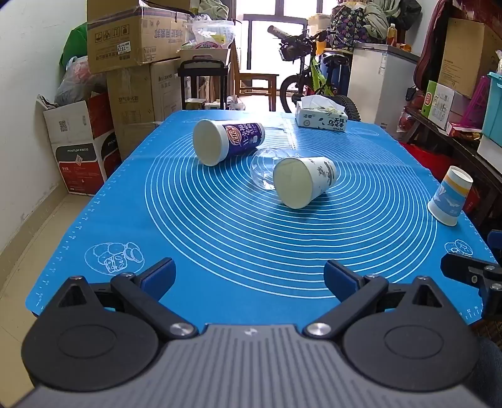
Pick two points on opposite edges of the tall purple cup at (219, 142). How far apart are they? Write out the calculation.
True span: about 13.5 cm
Edges: (192, 143), (263, 141)
Apparent span = sqrt((263 - 192)^2 + (143 - 141)^2) = 71 px
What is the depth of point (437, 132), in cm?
80.1
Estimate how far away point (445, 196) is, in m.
0.288
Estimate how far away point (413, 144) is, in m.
1.073
